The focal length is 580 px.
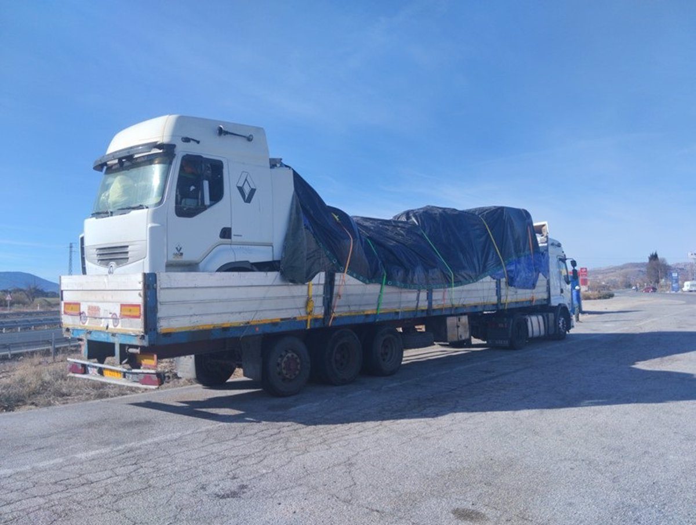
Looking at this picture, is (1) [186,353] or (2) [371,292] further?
(2) [371,292]

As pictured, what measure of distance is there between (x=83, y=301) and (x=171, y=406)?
2.03 metres

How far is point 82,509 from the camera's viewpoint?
471 centimetres

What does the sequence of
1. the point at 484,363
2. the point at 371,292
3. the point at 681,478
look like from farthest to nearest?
the point at 484,363 > the point at 371,292 > the point at 681,478

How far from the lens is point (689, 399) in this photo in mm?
8797

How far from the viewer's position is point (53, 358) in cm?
1483

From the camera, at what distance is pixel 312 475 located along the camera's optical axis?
547cm

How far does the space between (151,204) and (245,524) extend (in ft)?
16.2

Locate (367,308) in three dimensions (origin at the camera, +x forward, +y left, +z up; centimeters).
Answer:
(1059, -35, -84)

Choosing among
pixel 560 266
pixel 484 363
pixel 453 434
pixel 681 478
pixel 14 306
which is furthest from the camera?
pixel 14 306

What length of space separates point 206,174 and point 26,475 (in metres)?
4.54

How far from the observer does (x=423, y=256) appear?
40.7 feet

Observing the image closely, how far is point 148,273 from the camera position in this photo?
7.11 meters

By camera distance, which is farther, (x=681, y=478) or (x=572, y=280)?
(x=572, y=280)

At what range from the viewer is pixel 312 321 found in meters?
9.39

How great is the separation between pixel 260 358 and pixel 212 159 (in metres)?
3.07

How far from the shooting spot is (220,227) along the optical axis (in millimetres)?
8539

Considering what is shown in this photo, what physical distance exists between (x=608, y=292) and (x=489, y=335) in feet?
218

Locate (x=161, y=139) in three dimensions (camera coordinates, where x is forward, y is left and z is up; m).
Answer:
(8.34, 2.68, 1.77)

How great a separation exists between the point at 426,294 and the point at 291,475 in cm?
718

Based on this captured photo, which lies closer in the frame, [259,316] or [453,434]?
[453,434]

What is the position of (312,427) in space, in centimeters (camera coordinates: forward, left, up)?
(734, 44, -208)

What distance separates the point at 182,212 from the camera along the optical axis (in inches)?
320
